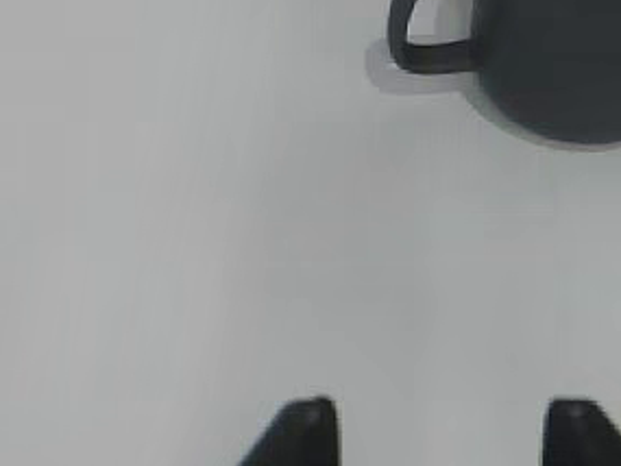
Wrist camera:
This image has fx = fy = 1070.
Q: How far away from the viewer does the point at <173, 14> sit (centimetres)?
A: Approximately 45.6 cm.
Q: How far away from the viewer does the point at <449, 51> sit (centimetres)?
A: Approximately 40.7 cm.
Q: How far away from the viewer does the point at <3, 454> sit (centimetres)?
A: Approximately 32.6 cm.
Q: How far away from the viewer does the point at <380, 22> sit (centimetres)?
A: Approximately 44.7 cm.
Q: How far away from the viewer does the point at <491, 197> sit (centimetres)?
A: Approximately 38.1 cm.
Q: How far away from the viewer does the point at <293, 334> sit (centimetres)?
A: Approximately 34.7 cm.
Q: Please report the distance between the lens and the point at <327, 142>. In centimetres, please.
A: Approximately 40.2 cm.
